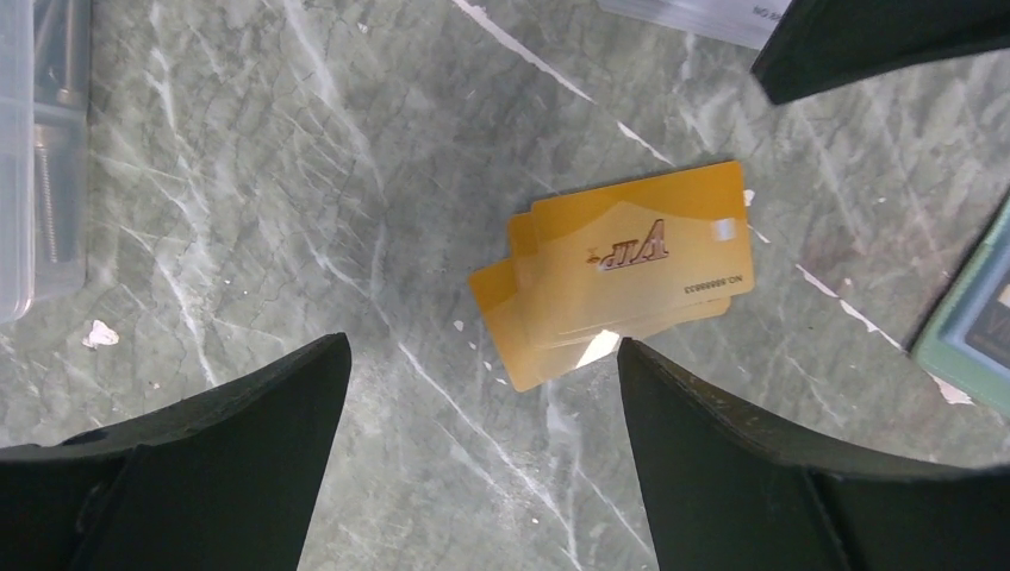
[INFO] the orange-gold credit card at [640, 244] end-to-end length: 0.095 metres
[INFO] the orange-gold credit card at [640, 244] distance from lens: 0.205 metres
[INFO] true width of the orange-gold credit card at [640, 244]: 0.054 metres
